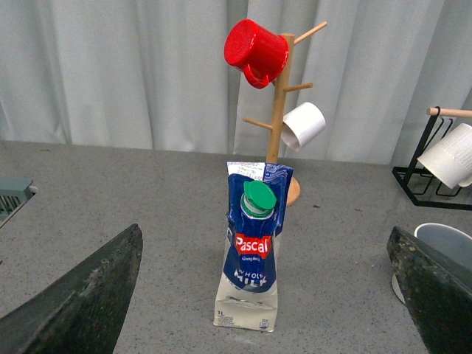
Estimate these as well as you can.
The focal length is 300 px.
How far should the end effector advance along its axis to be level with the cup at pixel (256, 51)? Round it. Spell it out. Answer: Thirty-six centimetres
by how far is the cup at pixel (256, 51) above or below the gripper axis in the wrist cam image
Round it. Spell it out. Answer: Two centimetres up
